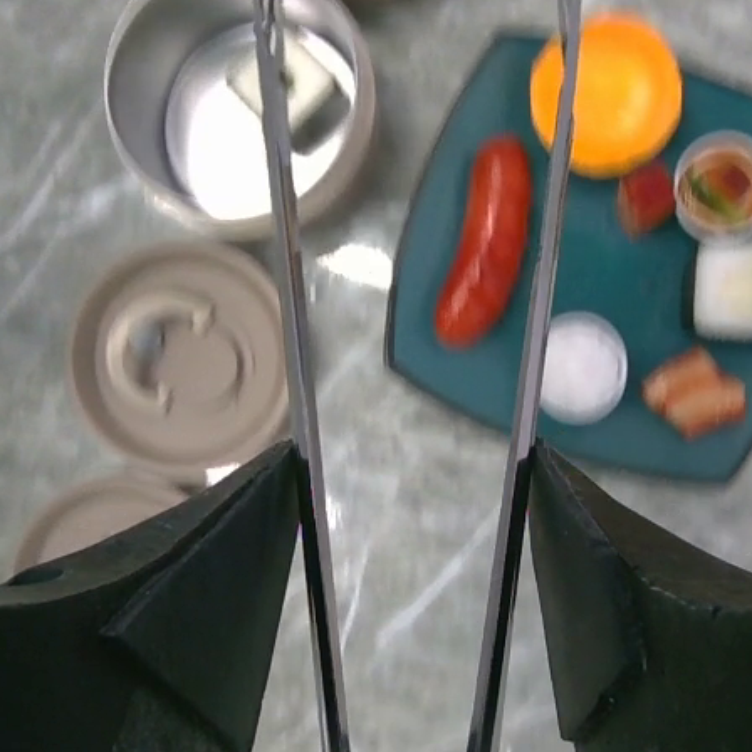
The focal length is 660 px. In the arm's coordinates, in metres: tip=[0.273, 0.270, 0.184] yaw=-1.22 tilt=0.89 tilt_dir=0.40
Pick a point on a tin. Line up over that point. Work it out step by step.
Tin: at (138, 79)
Going straight down, the gripper lands at: (454, 421)
Error right in the picture ≈ -0.139 m
Error up in the picture ≈ 0.155 m
Picture right, in the arm's axes = (cos(yaw), sin(yaw)) = (cos(-1.22), sin(-1.22)) = (0.344, -0.939)
Picture up, in the arm's axes = (-sin(yaw), cos(yaw)) = (0.939, 0.344)
Move = error right × picture right + error up × picture up = -0.139 × (0.344, -0.939) + 0.155 × (0.939, 0.344) = (0.098, 0.184) m
Target = tip + move = (0.273, 0.270) + (0.098, 0.184) = (0.371, 0.454) m
Distance to move = √(0.098² + 0.184²) = 0.208 m
Lined up already (within 0.02 m)? 0.208 ≥ 0.02, so no
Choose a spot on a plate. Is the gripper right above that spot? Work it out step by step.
Plate: at (650, 297)
Going straight down, the gripper lands at: (454, 421)
Error right in the picture ≈ 0.092 m
Error up in the picture ≈ 0.058 m
Picture right, in the arm's axes = (cos(yaw), sin(yaw)) = (cos(-1.22), sin(-1.22)) = (0.344, -0.939)
Picture up, in the arm's axes = (-sin(yaw), cos(yaw)) = (0.939, 0.344)
Move = error right × picture right + error up × picture up = 0.092 × (0.344, -0.939) + 0.058 × (0.939, 0.344) = (0.086, -0.066) m
Target = tip + move = (0.273, 0.270) + (0.086, -0.066) = (0.359, 0.204) m
Distance to move = √(0.086² + (-0.066)²) = 0.108 m
Lined up (within 0.02 m)? 0.108 ≥ 0.02, so no
